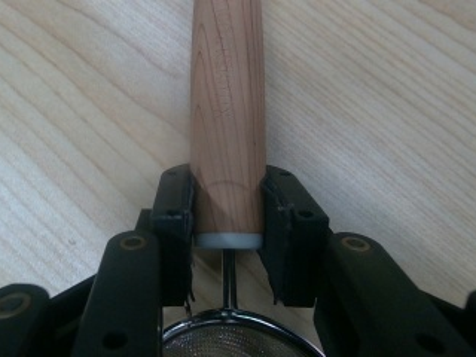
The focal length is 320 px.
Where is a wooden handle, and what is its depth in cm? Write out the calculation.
Position in the image: (226, 55)
Edges: (192, 116), (264, 116)
Apparent size = 264 - 192 = 72 px
True size: about 2.0 cm
Depth = focal length * true size / apparent size = 320 * 2.0 / 72 = 8.9 cm
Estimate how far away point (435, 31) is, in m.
0.124
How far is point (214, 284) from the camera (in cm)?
10.2
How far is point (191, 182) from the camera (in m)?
0.088
